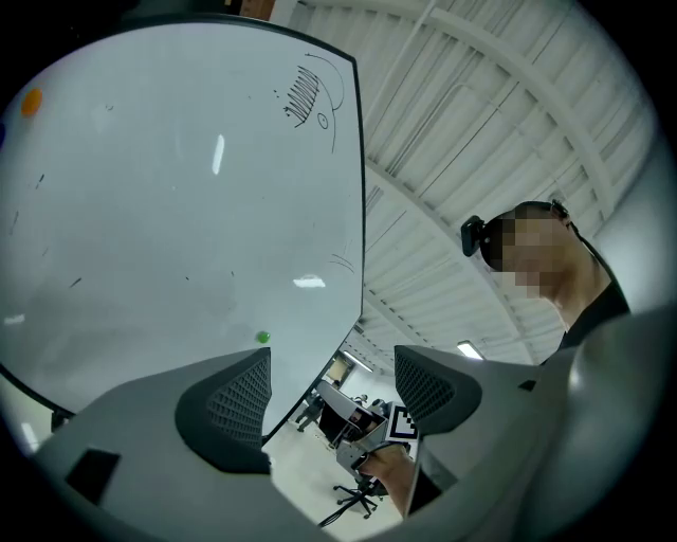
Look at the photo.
For this image, is the magnet @ column 262, row 338 less than 0.46 meters away from the camera? (yes/no)
Answer:
yes
Any idea how far the magnet @ column 262, row 338 is from the surface at column 397, row 321? A rough figure will do.
Answer:
3.0 meters
Not the pixel distance, the real one: how far is the surface at column 437, row 199 from the surface at column 434, row 208? A rough figure will do.
Answer:
0.1 meters
What's the distance from my viewpoint to the surface at column 434, row 208? A rough figure will do.
Answer:
1.4 meters
Quick one: depth of the surface at column 315, row 194? A rough figure will do.
Answer:
0.3 meters
How far is the surface at column 397, row 321 from me, looking through this camera? A rough figure will do.
Answer:
2.9 meters
